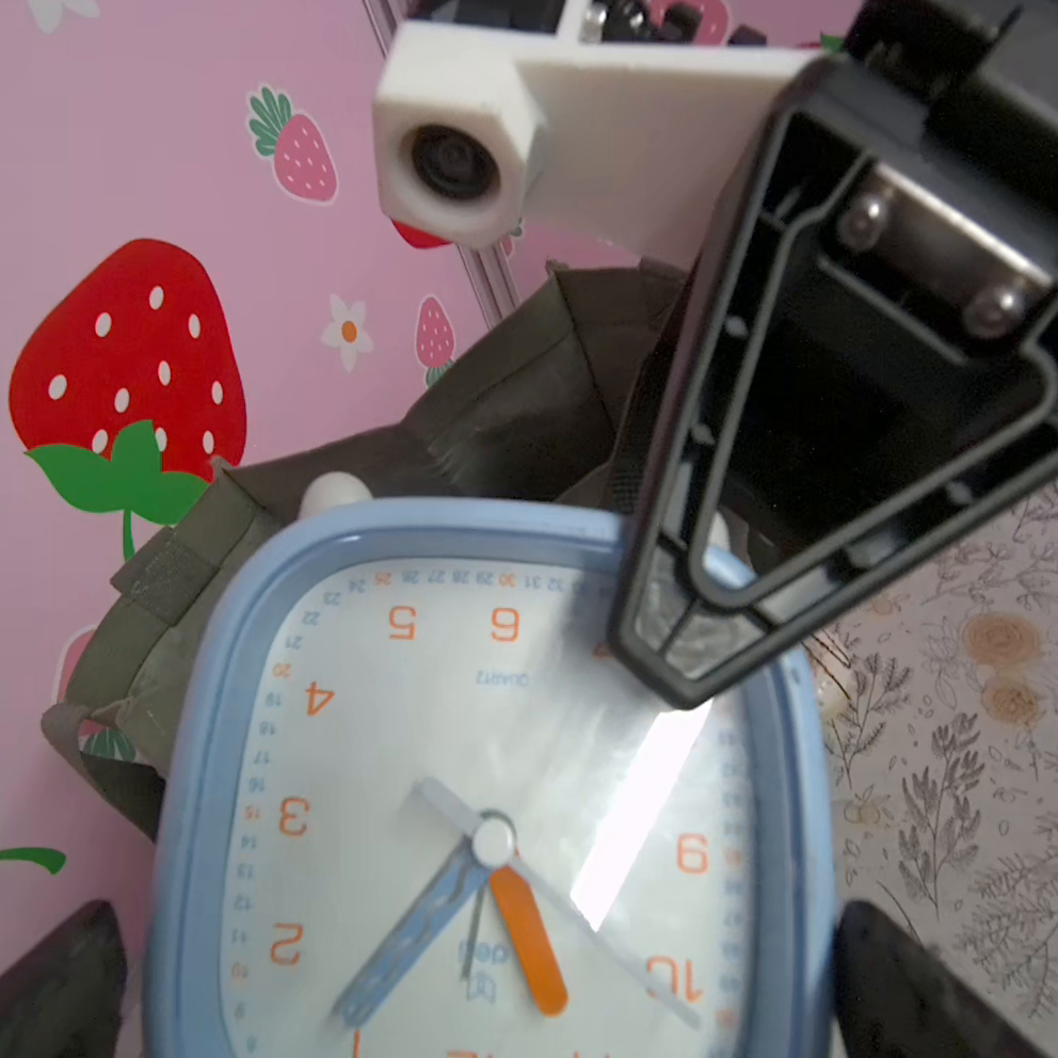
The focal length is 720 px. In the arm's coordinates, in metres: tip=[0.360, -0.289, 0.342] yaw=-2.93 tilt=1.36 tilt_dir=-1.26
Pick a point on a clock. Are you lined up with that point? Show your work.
Clock: pixel (486, 797)
Going straight down, the gripper lands at: (508, 948)
Offset right in the image ~ 0.001 m
Offset up in the image ~ 0.017 m
Image right, in the arm's axes = (cos(yaw), sin(yaw)) = (cos(-2.93), sin(-2.93)) = (-0.978, -0.210)
Image up, in the arm's axes = (-sin(yaw), cos(yaw)) = (0.210, -0.978)
Move = offset right * image right + offset up * image up = 0.001 * (-0.978, -0.210) + 0.017 * (0.210, -0.978) = (0.003, -0.017) m
Goal = tip + move = (0.360, -0.289) + (0.003, -0.017) = (0.363, -0.306) m
Distance to move = sqrt(0.003**2 + (-0.017)**2) = 0.017 m
Lined up (within 0.02 m)? 0.017 < 0.02, so yes
